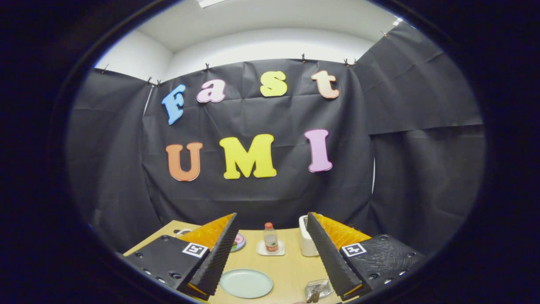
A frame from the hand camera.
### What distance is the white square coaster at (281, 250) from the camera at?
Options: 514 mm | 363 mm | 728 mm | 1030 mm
514 mm

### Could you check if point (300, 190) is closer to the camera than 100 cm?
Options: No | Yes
Yes

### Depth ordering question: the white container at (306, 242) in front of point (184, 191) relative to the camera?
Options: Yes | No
Yes

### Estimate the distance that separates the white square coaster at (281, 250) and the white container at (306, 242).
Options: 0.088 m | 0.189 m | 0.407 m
0.189 m

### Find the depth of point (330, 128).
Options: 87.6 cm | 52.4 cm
87.6 cm

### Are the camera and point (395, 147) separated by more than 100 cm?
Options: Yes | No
No

